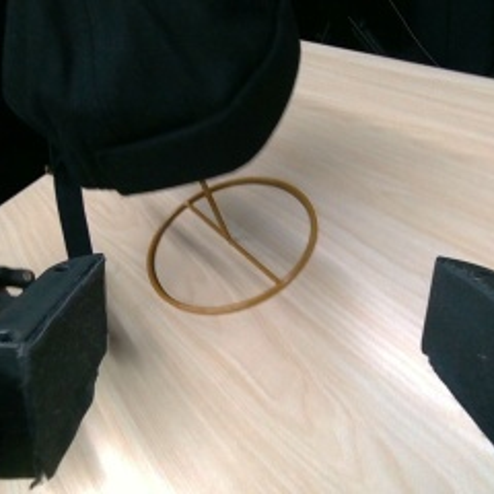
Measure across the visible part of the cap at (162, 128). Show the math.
Actual span ≈ 13.6 cm
Edge pixels: (33, 128), (274, 128)
Apparent span = 274 - 33 = 241 px
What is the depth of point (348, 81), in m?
0.515
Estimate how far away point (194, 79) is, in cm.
21.0
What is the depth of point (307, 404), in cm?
28.8
